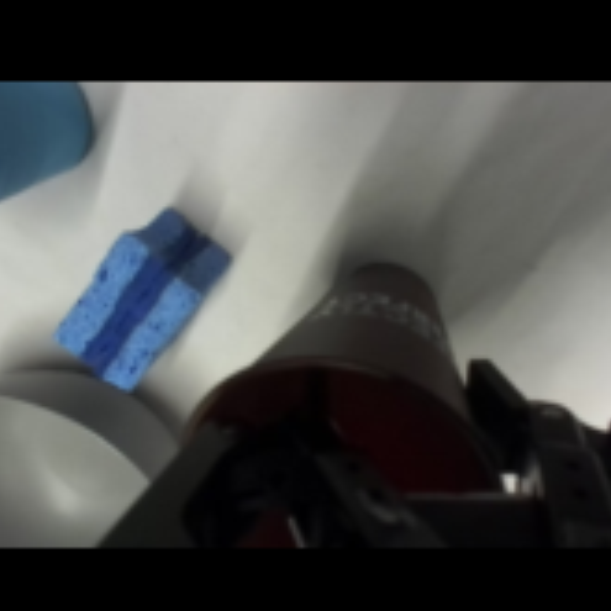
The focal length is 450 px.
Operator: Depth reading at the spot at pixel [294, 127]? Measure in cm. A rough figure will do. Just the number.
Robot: 21
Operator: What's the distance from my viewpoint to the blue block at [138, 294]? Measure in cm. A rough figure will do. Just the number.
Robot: 20
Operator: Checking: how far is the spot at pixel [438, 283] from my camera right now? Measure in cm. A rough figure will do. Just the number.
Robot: 23
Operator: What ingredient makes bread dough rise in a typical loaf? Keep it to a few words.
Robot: Yeast
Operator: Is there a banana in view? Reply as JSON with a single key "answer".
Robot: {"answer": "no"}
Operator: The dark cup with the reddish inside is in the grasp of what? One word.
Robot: Gripper
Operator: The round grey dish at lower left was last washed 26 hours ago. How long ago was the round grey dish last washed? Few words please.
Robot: 26 hours ago
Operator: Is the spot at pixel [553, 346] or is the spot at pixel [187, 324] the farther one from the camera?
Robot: spot at pixel [187, 324]
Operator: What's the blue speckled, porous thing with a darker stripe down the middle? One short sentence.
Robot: It's a sponge.
